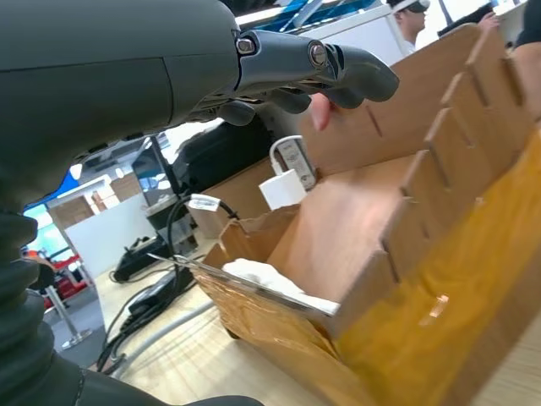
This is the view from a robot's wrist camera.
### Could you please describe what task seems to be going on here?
A robotic hand seems to be reaching over a container, perhaps to pick up or place an item.

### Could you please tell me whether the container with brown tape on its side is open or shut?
It is open.

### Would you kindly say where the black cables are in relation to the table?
The black cables are lying on the table.

### Is pixel [466, 200] nearer than 30 cm to the camera or not?
Yep.

### Pixel [158, 145] vs pixel [537, 260]: is the first one farther from the camera?
Yep.

